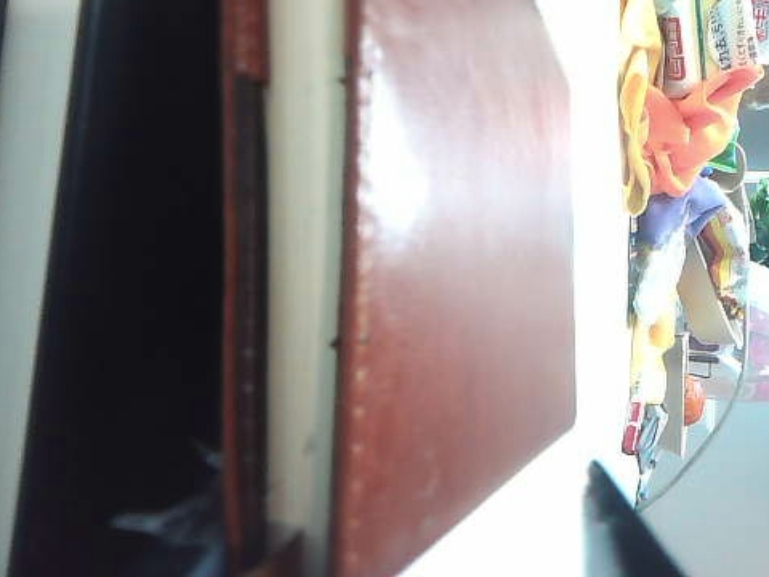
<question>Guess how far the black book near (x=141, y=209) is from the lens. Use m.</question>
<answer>0.105m</answer>
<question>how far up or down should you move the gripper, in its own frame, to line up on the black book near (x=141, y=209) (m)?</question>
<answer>0.027m up</answer>
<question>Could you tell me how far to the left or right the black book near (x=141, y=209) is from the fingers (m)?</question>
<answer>0.041m left</answer>
